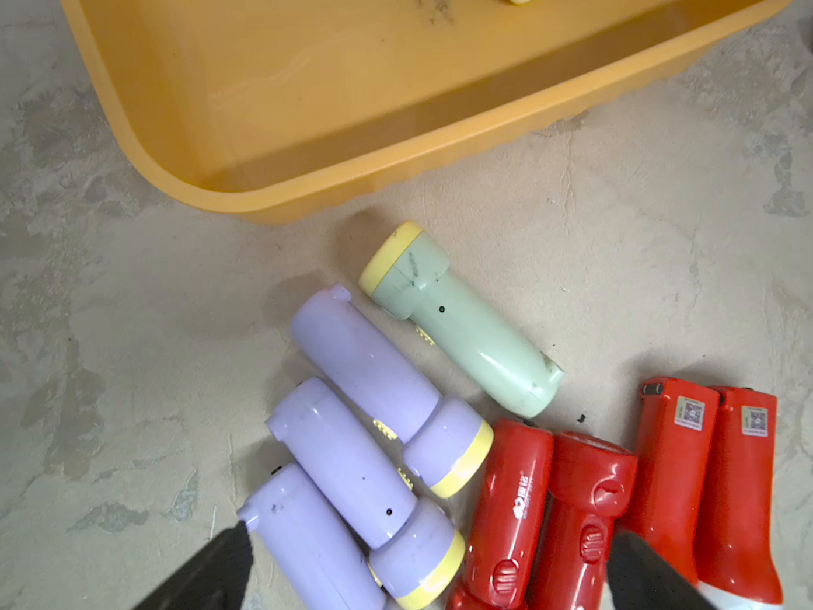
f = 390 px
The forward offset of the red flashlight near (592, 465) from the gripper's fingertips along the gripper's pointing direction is 8.9 centimetres.
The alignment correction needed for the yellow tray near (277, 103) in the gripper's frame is 9.3 centimetres to the left and 9.7 centimetres up.
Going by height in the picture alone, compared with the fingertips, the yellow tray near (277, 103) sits higher.
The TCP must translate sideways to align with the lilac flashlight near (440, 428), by 0.3 centimetres to the right.
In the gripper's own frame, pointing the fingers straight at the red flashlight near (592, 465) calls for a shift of 8.2 centimetres to the right and 6.1 centimetres down.
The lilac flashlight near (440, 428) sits 19.9 centimetres from the camera.
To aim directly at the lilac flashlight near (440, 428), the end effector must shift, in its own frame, down.
